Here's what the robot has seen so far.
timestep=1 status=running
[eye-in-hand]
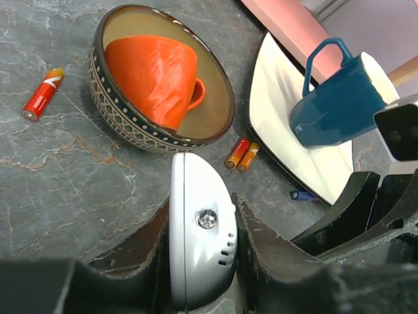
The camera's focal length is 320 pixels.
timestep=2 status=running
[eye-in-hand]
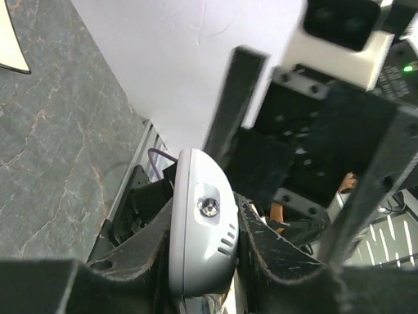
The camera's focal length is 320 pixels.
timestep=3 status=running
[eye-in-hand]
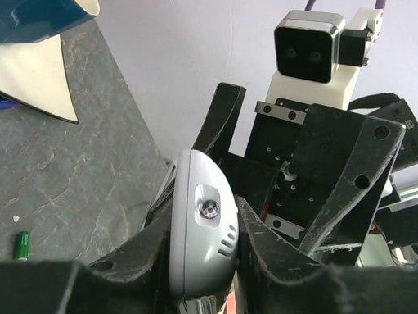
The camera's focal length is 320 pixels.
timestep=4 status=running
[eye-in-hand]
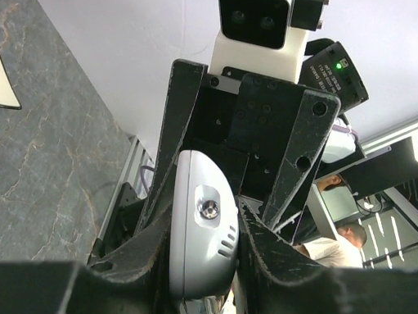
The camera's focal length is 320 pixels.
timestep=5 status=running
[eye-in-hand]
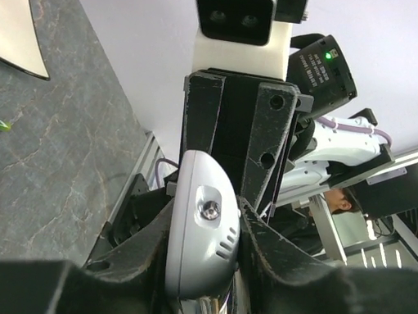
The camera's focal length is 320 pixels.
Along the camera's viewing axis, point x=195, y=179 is 9 centimetres out.
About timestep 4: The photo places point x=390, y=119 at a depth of 83 centimetres.
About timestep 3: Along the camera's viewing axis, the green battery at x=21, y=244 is 30 centimetres out.
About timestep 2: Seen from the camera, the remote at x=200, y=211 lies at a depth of 9 centimetres.
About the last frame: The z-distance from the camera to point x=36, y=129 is 38 centimetres.
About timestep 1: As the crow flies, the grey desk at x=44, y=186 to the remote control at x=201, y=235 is 15 centimetres.
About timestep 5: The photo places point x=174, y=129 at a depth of 80 centimetres.
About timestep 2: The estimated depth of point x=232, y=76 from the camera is 20 centimetres.
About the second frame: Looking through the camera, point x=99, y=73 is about 61 centimetres away.
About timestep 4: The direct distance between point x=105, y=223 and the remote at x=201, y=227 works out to 46 centimetres.
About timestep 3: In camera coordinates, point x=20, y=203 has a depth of 32 centimetres.
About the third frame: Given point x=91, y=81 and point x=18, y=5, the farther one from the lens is point x=91, y=81.
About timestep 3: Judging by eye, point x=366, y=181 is 17 centimetres from the camera.
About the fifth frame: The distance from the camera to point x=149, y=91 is 75 centimetres.
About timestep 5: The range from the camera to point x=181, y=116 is 79 centimetres.
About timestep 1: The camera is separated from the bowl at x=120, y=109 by 19 centimetres.
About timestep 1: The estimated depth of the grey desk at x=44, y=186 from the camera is 19 centimetres.
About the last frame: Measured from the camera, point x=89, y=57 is 60 centimetres away.
